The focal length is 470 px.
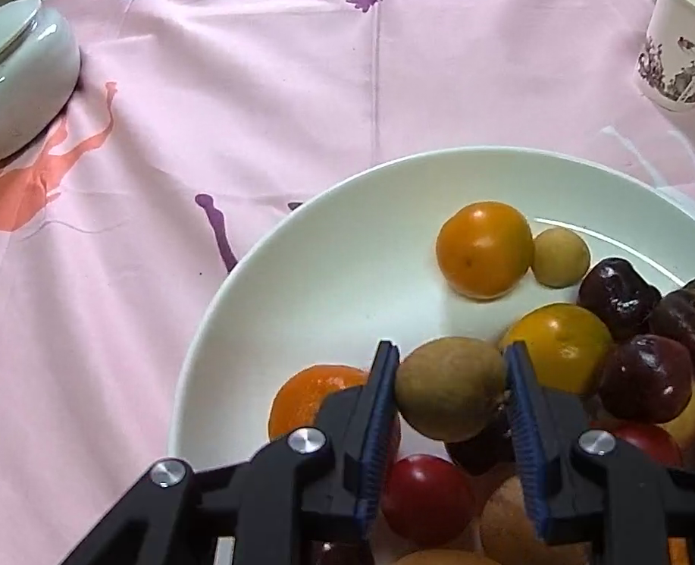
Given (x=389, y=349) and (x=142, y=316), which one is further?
(x=142, y=316)

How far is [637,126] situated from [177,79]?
1.014 feet

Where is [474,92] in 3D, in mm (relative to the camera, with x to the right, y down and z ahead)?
(74, -116, 260)

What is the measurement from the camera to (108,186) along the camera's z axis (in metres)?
0.252

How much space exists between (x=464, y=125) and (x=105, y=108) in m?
0.247

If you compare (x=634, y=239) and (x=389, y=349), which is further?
(x=634, y=239)

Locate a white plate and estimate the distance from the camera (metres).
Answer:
(268, 285), 0.180 metres

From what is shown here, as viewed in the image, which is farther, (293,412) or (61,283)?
(61,283)

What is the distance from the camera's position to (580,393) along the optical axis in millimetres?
142

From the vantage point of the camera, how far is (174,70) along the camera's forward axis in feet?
0.966

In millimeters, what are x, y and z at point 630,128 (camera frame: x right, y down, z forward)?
(170, -93, 235)

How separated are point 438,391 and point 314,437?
0.034 metres

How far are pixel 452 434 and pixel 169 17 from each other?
0.378 m

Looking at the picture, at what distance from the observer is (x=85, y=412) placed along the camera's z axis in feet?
0.614

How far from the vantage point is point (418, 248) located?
0.648 ft

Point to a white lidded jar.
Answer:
(7, 84)

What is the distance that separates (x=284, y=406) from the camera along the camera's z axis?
0.147 m

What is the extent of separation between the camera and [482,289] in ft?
0.575

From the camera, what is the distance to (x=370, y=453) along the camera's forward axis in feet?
0.277

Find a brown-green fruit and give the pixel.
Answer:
[450,387]

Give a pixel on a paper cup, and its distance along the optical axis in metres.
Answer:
[693, 46], 0.194 metres
